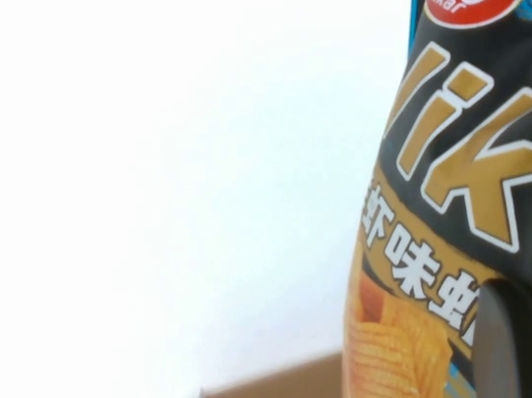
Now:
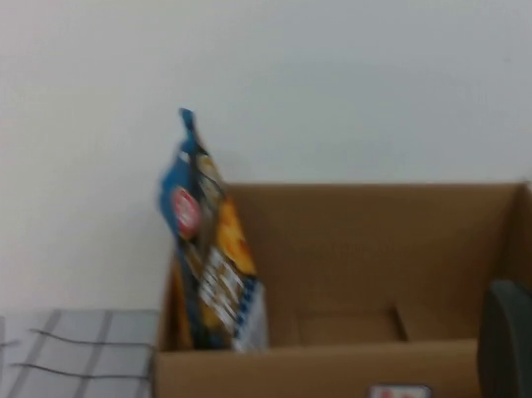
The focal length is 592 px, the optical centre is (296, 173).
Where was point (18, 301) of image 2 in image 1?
out of view
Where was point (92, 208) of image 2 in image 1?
out of view
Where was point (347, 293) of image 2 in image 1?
out of view
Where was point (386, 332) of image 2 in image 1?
out of view
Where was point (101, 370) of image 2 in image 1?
out of view
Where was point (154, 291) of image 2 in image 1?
out of view
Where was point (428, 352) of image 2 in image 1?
out of view
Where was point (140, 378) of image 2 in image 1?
out of view
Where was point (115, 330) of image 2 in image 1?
out of view
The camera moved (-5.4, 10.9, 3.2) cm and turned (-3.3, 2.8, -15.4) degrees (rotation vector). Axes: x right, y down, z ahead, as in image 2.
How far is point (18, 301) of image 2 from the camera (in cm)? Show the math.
Match in image 1: out of view, so can't triangulate
Estimated depth ≈ 56.0 cm
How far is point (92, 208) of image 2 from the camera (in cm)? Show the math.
Match in image 1: out of view, so can't triangulate
Estimated depth ≈ 52.4 cm
